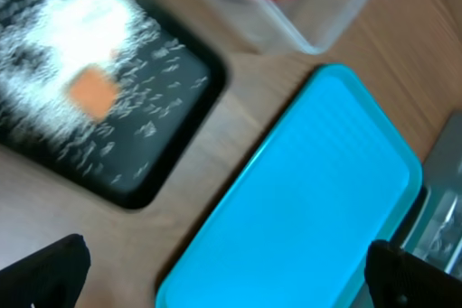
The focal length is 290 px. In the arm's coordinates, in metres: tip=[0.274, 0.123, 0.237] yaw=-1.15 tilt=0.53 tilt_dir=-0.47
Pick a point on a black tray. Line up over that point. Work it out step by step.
Black tray: pixel (125, 175)
Where the gripper would land: (133, 149)
Offset right in the image: about -0.009 m
Offset up in the image: about -0.028 m
Image right, in the arm's axes = (cos(yaw), sin(yaw)) = (cos(-1.15), sin(-1.15)) = (0.408, -0.913)
Image up, in the arm's axes = (-sin(yaw), cos(yaw)) = (0.913, 0.408)
Move = offset right * image right + offset up * image up = -0.009 * (0.408, -0.913) + (-0.028) * (0.913, 0.408) = (-0.029, -0.003) m
Target = tip + move = (0.274, 0.123) + (-0.029, -0.003) = (0.245, 0.120) m
Length of the move = sqrt((-0.029)^2 + (-0.003)^2) = 0.029 m
Lined up before the move (within 0.02 m)? 0.029 >= 0.02, so no
